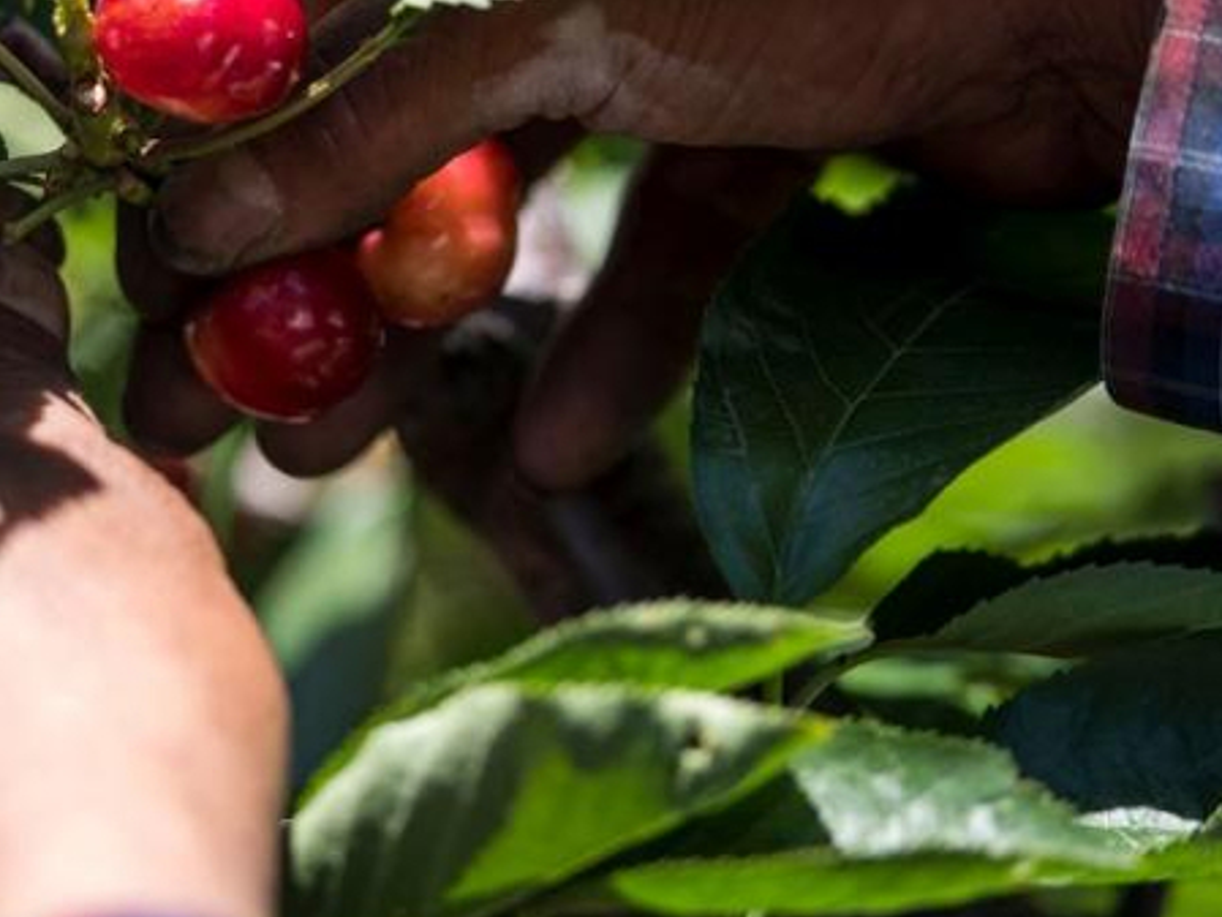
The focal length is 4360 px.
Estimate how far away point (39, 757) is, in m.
0.387
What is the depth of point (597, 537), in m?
0.597
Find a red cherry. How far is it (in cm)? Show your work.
Position in the image: (202, 31)
Endpoints: (96, 9), (308, 53)
Size in pixels = √((308 - 96)² + (53 - 9)²) = 217 px
Actual size ≈ 2.2 cm
Depth = focal length · actual size / size in pixels = 4360 · 2.2 / 217 = 44.2 cm
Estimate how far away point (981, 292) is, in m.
0.526
